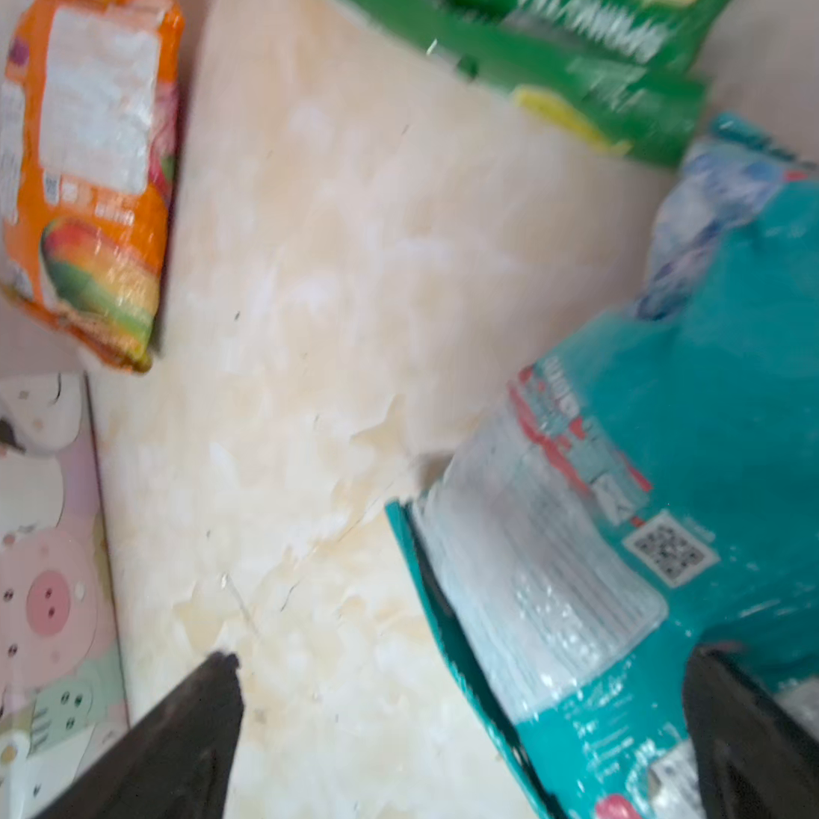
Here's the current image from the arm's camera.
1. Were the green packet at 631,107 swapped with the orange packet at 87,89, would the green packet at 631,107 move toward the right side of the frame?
No
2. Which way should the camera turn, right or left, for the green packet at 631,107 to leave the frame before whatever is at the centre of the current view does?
Left
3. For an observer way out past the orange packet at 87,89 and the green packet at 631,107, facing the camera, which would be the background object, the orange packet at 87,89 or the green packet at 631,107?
The green packet
